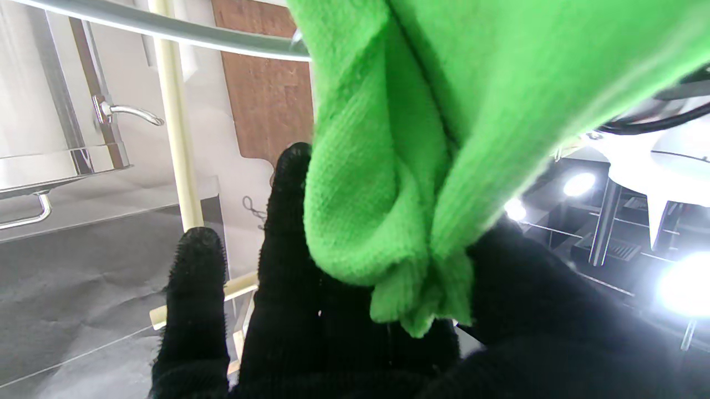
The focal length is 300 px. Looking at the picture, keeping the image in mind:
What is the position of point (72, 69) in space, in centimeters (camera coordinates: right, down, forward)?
(-33.0, -16.2, 35.9)

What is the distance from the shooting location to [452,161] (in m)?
0.070

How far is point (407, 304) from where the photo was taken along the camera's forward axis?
0.251 ft

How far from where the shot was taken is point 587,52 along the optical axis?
0.158ft

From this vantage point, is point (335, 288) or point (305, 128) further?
point (305, 128)

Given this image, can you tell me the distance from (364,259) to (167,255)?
0.468m

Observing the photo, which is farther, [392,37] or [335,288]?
[335,288]

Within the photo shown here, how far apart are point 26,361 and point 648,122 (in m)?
0.680

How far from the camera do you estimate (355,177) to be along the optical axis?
68 millimetres

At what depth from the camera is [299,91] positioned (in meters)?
0.552

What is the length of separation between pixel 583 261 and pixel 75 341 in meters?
3.924

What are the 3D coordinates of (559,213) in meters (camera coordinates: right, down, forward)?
(2.734, 0.126, 3.866)

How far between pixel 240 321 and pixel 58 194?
1.061ft

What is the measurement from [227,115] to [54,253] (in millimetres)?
287

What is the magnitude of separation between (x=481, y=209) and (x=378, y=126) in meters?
0.028

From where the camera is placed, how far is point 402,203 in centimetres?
7.0

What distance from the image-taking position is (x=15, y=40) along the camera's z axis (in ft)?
1.079

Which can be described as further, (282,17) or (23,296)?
(282,17)

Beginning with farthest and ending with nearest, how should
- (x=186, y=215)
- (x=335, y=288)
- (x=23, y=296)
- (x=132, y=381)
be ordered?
(x=132, y=381) > (x=23, y=296) > (x=186, y=215) > (x=335, y=288)

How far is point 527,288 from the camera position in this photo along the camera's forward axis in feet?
0.214

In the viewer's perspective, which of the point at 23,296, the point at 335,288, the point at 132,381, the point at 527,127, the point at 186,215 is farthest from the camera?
the point at 132,381

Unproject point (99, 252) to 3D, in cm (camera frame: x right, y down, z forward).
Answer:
(-32.7, 6.5, 39.8)

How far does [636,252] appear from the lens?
2.967 meters
